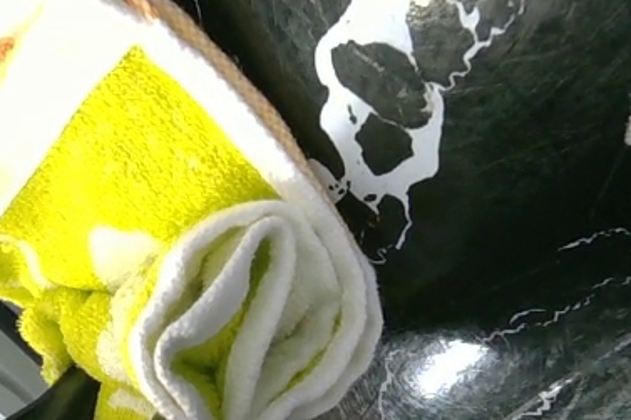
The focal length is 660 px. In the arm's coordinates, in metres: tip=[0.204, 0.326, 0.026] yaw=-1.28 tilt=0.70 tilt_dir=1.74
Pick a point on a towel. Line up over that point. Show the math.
Towel: pixel (128, 196)
Spot straight below the gripper: (283, 345)
Gap right in the picture ≈ -0.030 m
Gap up in the picture ≈ 0.039 m
Picture right, in the arm's axes = (cos(yaw), sin(yaw)) = (cos(-1.28), sin(-1.28)) = (0.287, -0.958)
Picture up, in the arm's axes = (-sin(yaw), cos(yaw)) = (0.958, 0.287)
Move = gap right × picture right + gap up × picture up = -0.030 × (0.287, -0.958) + 0.039 × (0.958, 0.287) = (0.029, 0.040) m
Target = tip + move = (0.204, 0.326) + (0.029, 0.040) = (0.233, 0.366) m
Length of the move = √(0.029² + 0.040²) = 0.049 m
Lined up before the move (within 0.02 m)? 0.049 ≥ 0.02, so no
